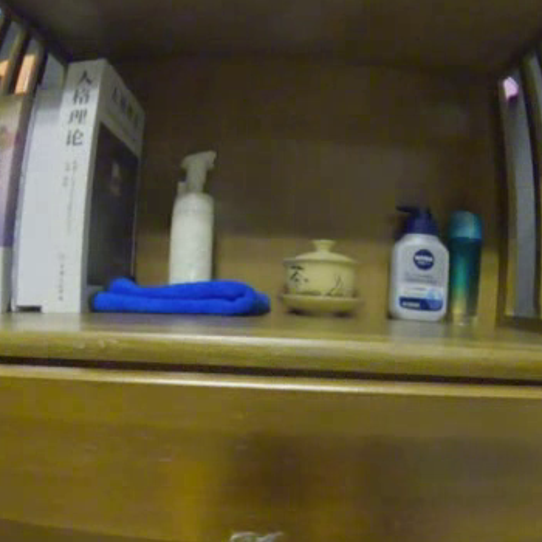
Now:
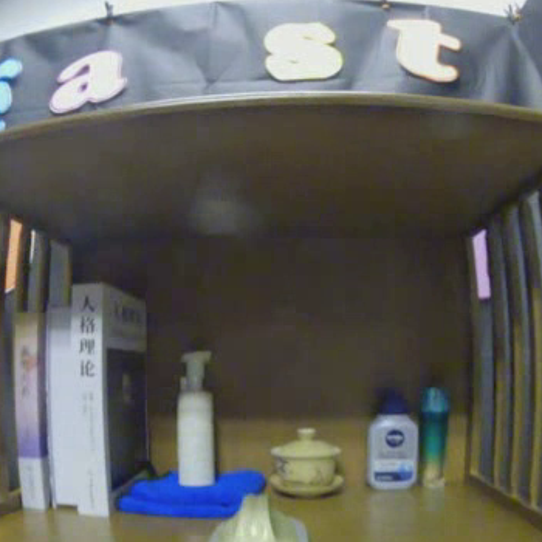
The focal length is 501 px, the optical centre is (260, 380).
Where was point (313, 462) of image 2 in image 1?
[333, 267]
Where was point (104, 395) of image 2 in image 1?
[90, 174]
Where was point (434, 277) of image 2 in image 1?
[463, 115]
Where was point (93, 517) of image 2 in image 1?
[60, 315]
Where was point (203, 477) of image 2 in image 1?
[198, 278]
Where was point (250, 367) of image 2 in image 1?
[256, 187]
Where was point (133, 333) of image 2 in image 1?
[129, 130]
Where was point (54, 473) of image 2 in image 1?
[18, 264]
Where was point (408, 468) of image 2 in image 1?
[437, 296]
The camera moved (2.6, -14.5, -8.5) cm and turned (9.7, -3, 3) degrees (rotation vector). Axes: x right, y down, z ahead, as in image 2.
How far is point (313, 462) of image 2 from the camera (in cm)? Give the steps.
Match in image 1: (333, 267)
Lens distortion: too large to triangulate
Depth by eye ~ 54.0 cm
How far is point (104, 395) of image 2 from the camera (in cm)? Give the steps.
Match in image 1: (90, 174)
Lens distortion: too large to triangulate
Depth by eye ~ 48.8 cm
